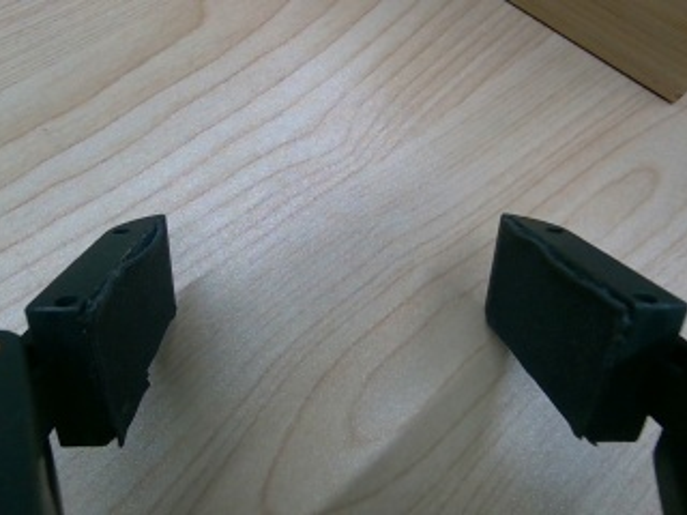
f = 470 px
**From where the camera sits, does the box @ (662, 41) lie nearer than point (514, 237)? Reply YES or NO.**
NO

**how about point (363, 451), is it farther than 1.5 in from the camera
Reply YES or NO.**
YES

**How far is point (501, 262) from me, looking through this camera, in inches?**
3.5 in

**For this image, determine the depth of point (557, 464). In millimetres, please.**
94 mm

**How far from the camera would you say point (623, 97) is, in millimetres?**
139 mm

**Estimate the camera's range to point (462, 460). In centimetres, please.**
9.2 cm

